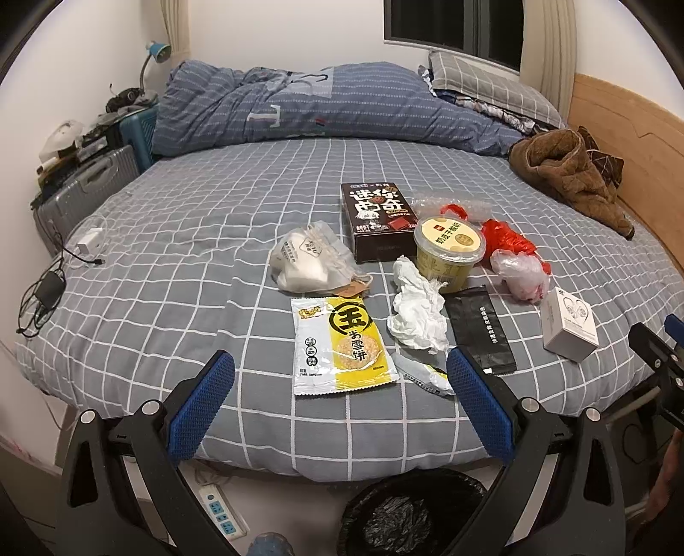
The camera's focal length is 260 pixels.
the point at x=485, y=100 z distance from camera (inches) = 29.9
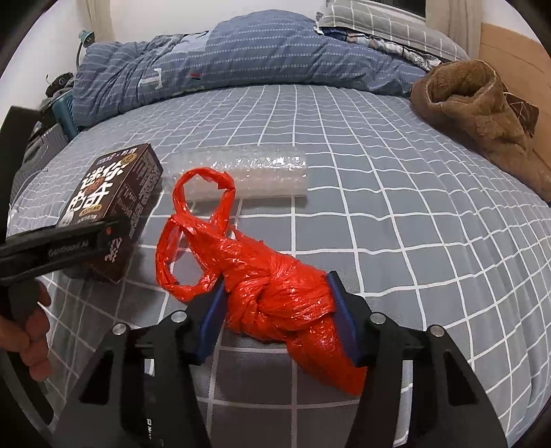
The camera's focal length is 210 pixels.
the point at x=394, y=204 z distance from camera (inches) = 7.7
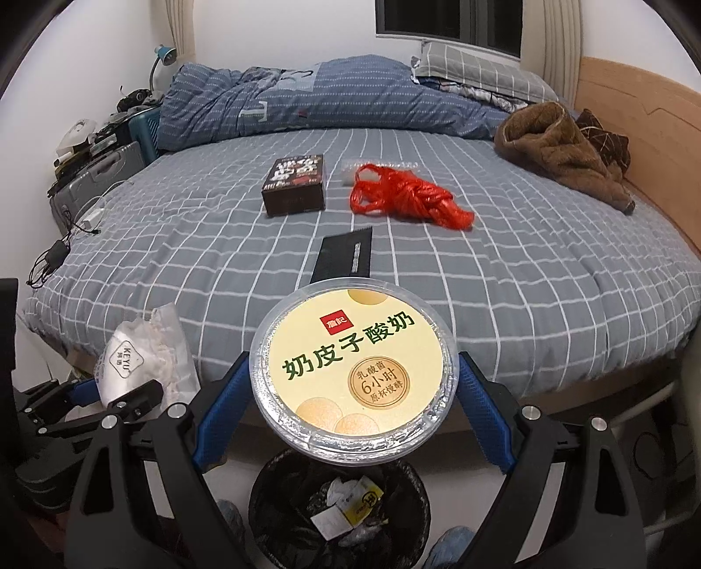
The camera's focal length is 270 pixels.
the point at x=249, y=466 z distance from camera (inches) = 21.4
